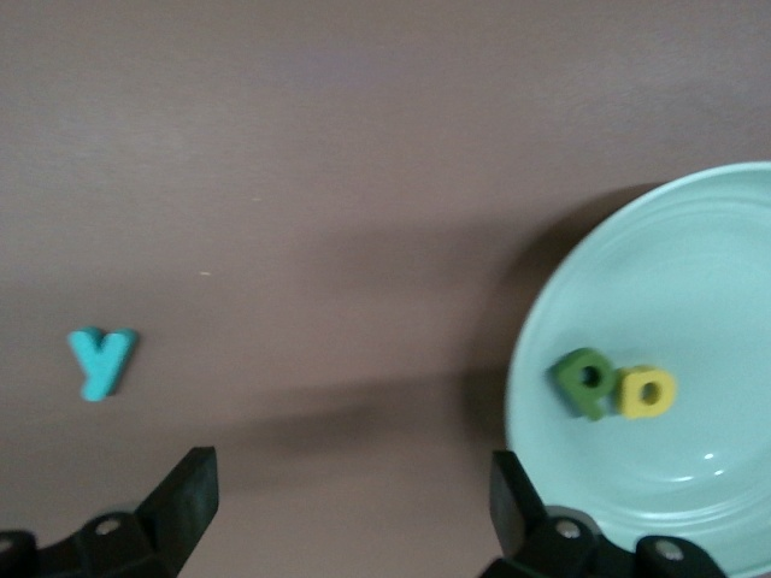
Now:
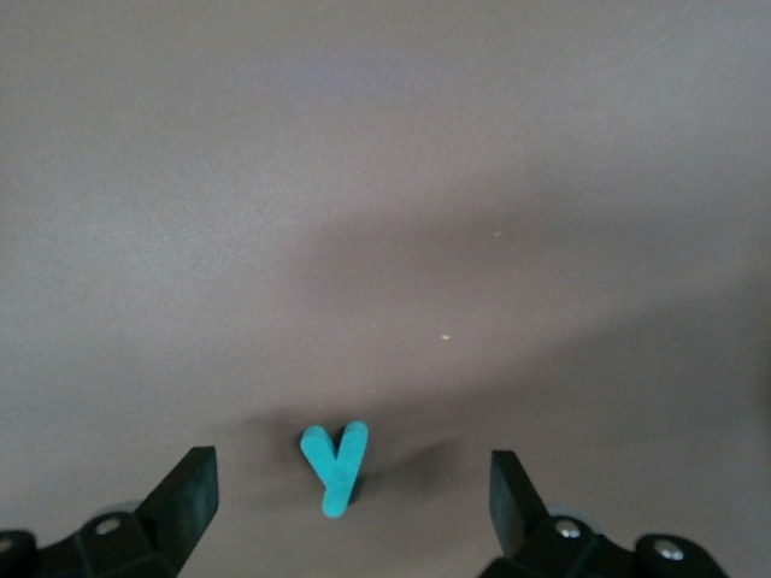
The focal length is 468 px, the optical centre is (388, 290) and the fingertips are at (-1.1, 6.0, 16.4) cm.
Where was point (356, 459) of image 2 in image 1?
[118, 358]
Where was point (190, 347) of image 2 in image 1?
out of view
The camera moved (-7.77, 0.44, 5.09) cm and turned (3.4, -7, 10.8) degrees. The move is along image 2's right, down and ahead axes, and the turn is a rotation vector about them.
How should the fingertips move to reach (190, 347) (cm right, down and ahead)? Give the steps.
In image 1: out of view, so can't triangulate
Estimated depth ≈ 16.7 cm
Right of the camera = (x − centre x) × depth ÷ focal length = (190 − 388) × 16.7 ÷ 468 = -7.1 cm
Down from the camera = (y − centre y) × depth ÷ focal length = (347 − 290) × 16.7 ÷ 468 = 2.0 cm
From the fingertips = (right, down, depth) − fingertips = (-7.1, 2.0, 16.7) − (-1.1, 6.0, 16.4) = (-6.0, -4.0, 0.3) cm
Between the fingers? no
